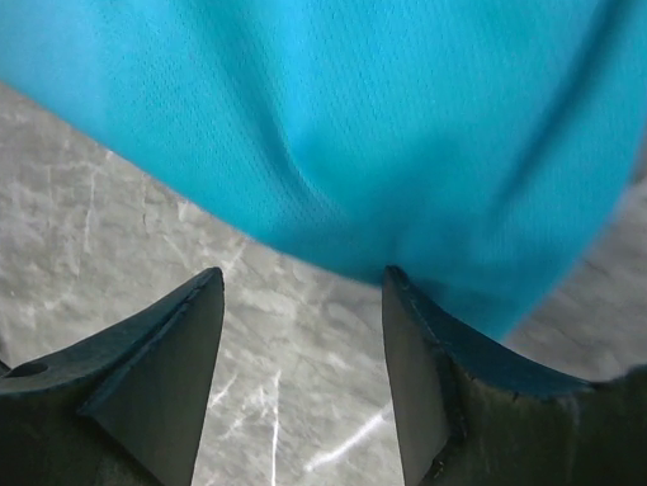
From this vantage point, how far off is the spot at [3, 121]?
It's roughly 24.4 cm from the lens.

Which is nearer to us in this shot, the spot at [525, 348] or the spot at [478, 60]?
The spot at [478, 60].

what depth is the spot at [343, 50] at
Around 12.4 cm.

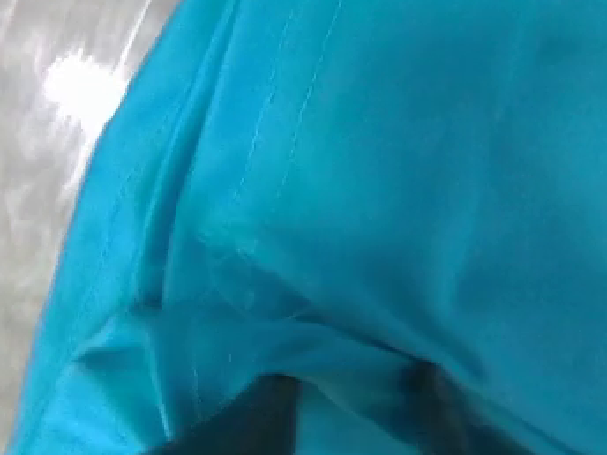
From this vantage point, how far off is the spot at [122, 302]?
It's roughly 15.3 cm from the lens.

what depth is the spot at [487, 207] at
Around 14.3 cm.

